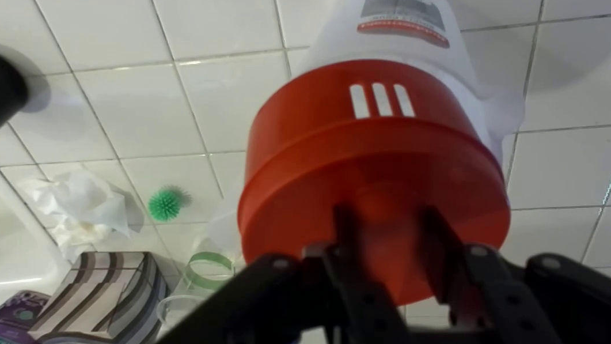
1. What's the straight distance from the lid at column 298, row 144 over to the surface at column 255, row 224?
Approx. 3.5 cm.
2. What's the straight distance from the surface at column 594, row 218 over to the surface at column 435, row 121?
Approx. 45.6 cm.
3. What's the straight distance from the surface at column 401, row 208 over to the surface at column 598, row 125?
Approx. 38.0 cm.
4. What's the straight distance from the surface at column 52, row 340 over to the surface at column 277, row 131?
Approx. 53.0 cm.
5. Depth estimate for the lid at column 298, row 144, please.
Approx. 15.3 cm.
